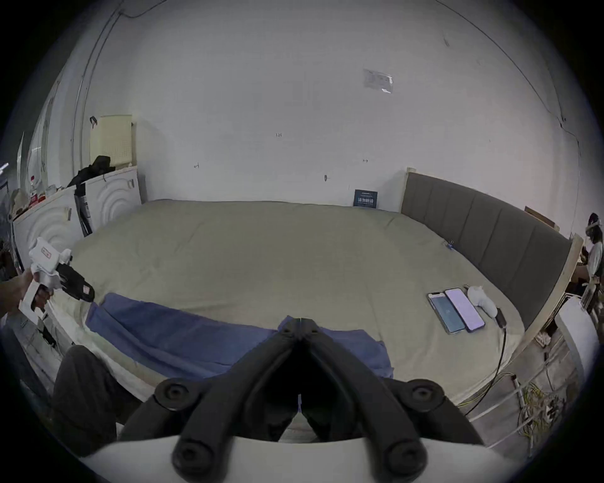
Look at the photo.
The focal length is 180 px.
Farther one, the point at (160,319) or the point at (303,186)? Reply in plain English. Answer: The point at (303,186), I'd say.
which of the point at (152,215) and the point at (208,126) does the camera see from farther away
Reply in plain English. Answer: The point at (208,126) is more distant.
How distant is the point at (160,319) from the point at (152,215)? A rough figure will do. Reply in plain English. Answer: Straight line: 35 inches.
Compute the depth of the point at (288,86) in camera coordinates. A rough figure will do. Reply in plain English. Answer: I'd say 35 inches.
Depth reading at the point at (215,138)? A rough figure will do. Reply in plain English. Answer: Its depth is about 41 inches.
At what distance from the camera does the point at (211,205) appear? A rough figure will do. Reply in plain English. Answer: Looks like 42 inches.
